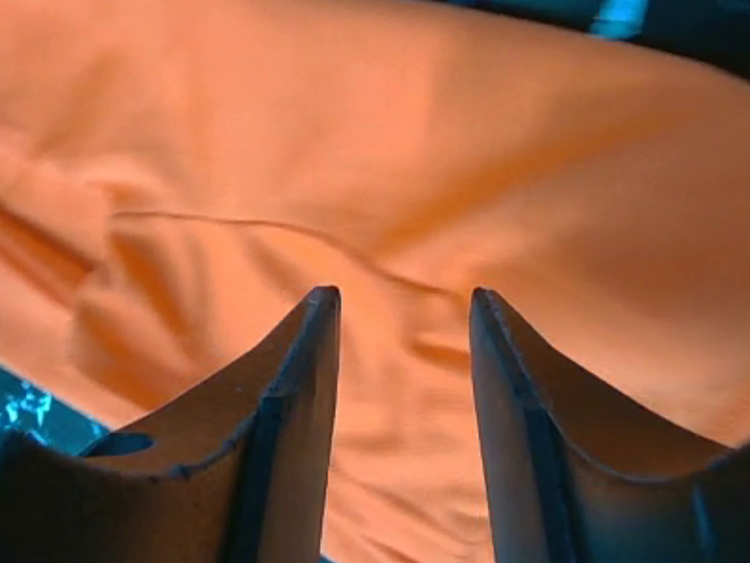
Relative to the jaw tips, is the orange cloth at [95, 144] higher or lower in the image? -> higher
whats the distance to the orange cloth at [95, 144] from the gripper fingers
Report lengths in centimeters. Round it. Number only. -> 14
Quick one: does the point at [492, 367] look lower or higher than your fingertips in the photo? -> lower
